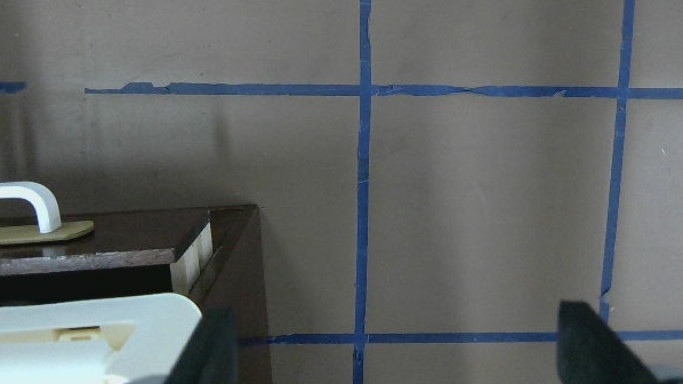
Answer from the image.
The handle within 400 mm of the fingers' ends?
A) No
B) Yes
B) Yes
